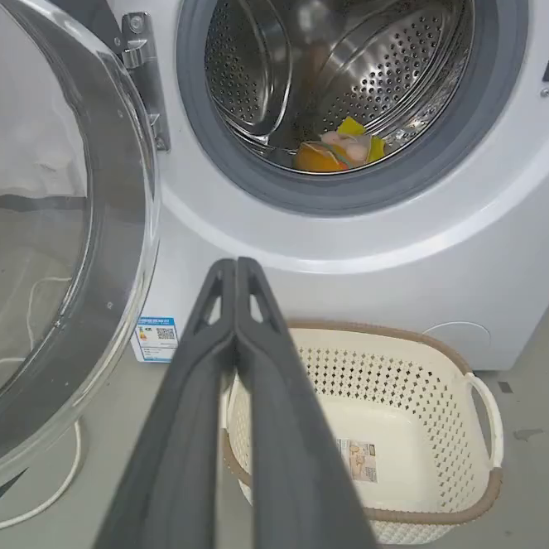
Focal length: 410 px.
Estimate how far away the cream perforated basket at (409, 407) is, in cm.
47.4
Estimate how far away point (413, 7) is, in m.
0.67
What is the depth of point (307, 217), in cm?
51.2
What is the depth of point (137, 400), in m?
0.67
